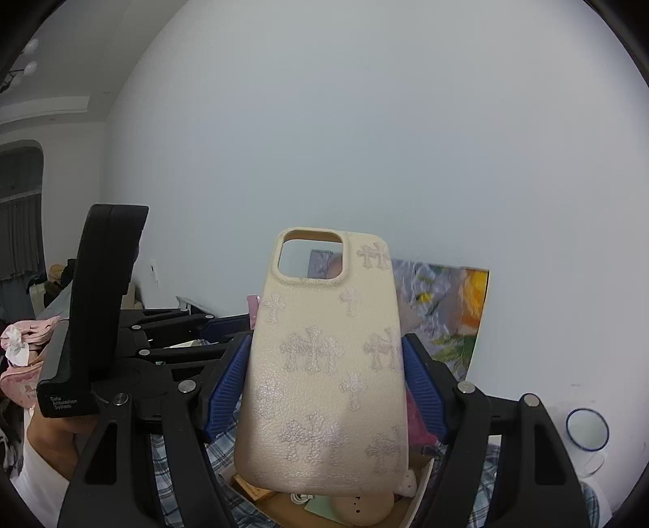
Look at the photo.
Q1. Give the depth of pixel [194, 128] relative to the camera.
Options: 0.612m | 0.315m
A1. 0.612m

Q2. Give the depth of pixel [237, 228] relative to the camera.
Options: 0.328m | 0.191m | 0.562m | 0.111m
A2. 0.562m

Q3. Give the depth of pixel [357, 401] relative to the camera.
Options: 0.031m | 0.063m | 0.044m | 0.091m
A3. 0.091m

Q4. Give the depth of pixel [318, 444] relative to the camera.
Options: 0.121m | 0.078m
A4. 0.078m

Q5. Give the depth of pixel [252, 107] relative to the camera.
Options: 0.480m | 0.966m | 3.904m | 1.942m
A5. 0.480m

